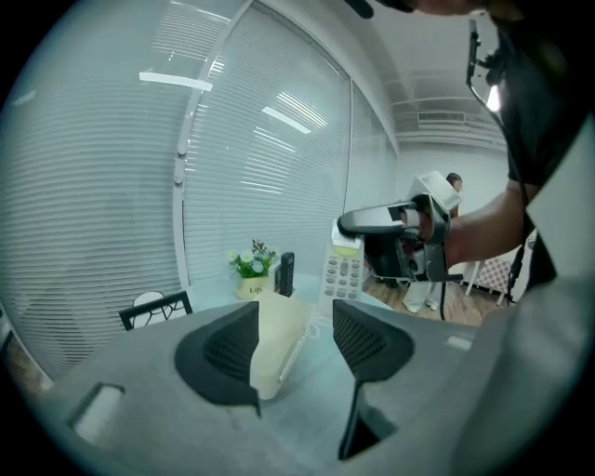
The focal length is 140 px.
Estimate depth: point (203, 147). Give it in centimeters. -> about 40.5 cm
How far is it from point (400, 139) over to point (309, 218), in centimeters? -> about 305.7 cm
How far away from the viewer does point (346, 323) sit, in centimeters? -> about 7.8 cm
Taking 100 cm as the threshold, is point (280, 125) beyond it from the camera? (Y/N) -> N
